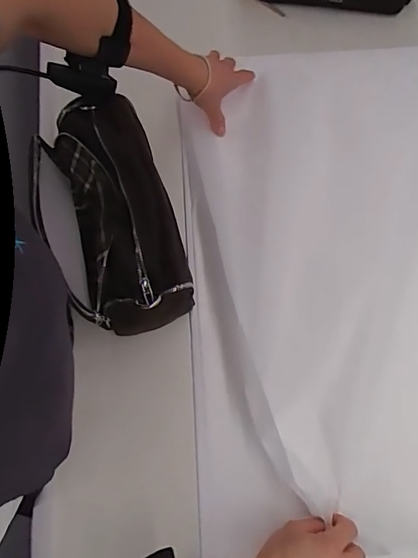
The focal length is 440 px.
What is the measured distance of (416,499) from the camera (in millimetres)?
509

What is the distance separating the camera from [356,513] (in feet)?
1.627

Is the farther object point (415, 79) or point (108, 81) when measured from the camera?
point (415, 79)

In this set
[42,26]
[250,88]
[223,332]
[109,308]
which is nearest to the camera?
[42,26]

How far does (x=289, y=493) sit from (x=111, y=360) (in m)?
0.266

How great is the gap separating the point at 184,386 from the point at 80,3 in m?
0.427

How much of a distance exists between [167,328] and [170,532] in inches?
9.38

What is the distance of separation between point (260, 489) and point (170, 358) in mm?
186

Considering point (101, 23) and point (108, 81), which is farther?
point (108, 81)

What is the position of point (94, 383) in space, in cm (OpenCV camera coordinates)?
(-14.7, 13.5, 56.9)

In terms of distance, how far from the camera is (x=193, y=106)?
0.574 meters

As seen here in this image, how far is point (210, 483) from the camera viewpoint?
531mm

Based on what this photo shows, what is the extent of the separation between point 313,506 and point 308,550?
6.0cm

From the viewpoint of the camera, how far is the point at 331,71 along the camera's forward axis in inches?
25.83

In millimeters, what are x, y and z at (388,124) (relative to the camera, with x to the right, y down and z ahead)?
(259, -223, 640)

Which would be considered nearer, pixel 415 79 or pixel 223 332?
pixel 223 332

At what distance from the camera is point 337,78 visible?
65.0 cm

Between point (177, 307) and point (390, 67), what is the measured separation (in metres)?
0.483

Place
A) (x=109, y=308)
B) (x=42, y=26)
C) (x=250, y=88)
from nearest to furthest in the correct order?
(x=42, y=26) < (x=109, y=308) < (x=250, y=88)

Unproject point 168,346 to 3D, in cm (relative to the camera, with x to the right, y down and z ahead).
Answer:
(-5.2, 8.7, 57.0)

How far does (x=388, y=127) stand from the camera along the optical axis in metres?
0.640

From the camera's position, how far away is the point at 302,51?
672mm

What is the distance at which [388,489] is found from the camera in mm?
513
